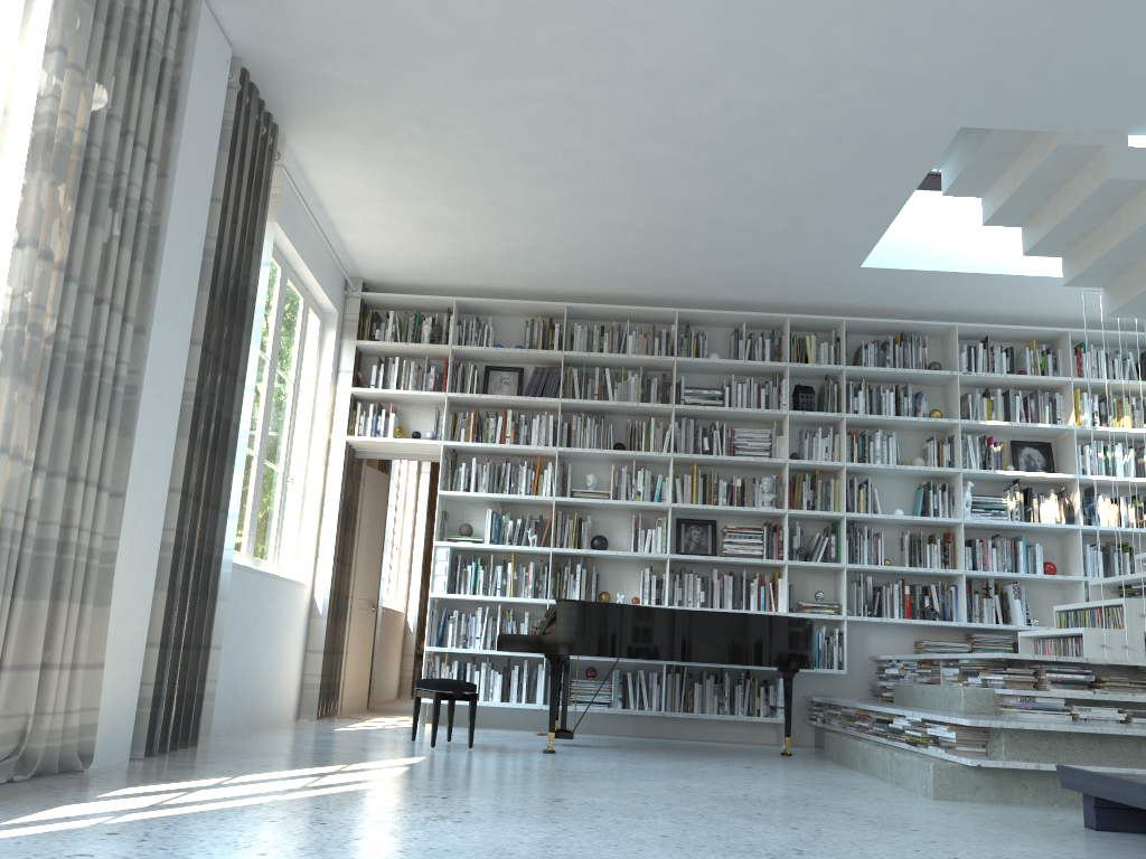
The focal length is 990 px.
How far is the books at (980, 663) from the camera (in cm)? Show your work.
Endpoints: (958, 663), (1005, 663)
True span ~ 25.9 cm
Span in the image = 1005 - 958 = 47 px
Depth = focal length * true span / span in the image = 990 * 25.9 / 47 = 545.6 cm
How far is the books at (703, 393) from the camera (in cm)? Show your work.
Endpoints: (684, 392), (722, 394)
True span ~ 29.6 cm
Span in the image = sqrt((722 - 684)**2 + (394 - 392)**2) = 38 px
Depth = focal length * true span / span in the image = 990 * 29.6 / 38 = 771.2 cm
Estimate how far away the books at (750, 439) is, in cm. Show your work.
Endpoints: (734, 439), (771, 439)
True span ~ 27.6 cm
Span in the image = 771 - 734 = 37 px
Depth = focal length * true span / span in the image = 990 * 27.6 / 37 = 738.5 cm
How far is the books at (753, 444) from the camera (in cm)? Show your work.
Endpoints: (734, 445), (771, 443)
True span ~ 27.8 cm
Span in the image = sqrt((771 - 734)**2 + (445 - 443)**2) = 37 px
Depth = focal length * true span / span in the image = 990 * 27.8 / 37 = 743.8 cm
